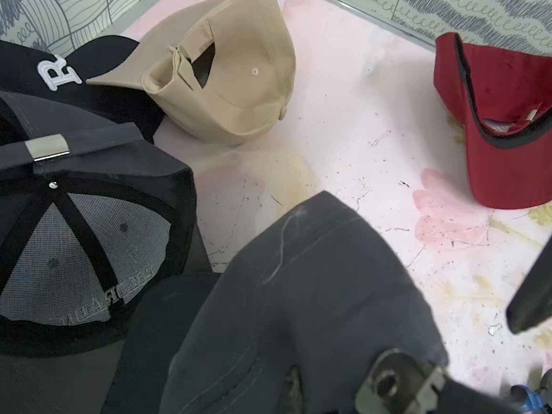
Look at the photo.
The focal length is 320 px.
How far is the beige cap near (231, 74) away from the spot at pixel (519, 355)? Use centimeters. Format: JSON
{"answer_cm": 43.9}
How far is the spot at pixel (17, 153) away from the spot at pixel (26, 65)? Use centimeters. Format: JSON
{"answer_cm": 18.9}
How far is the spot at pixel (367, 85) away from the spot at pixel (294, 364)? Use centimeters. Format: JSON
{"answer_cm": 43.8}
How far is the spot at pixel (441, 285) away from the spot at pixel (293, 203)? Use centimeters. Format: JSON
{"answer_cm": 18.6}
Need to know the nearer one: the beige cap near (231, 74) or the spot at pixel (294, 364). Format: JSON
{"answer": "spot at pixel (294, 364)"}
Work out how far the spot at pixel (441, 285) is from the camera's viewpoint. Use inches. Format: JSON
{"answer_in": 13.2}
